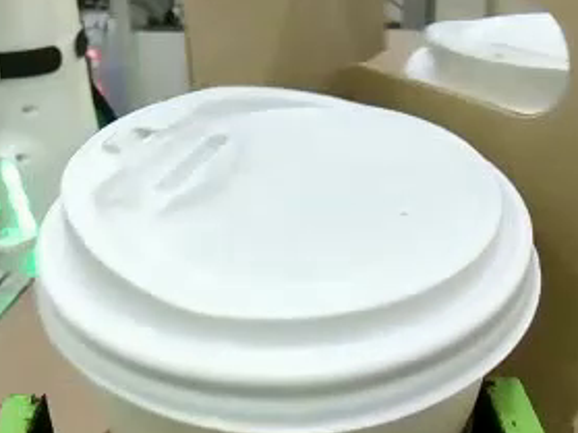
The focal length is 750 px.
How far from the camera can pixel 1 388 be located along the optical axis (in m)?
0.328

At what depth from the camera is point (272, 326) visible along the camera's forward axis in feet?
0.328

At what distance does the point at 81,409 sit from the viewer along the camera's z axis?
1.040ft

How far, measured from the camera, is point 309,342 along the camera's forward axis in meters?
0.101

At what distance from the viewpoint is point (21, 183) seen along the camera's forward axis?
25.70 inches
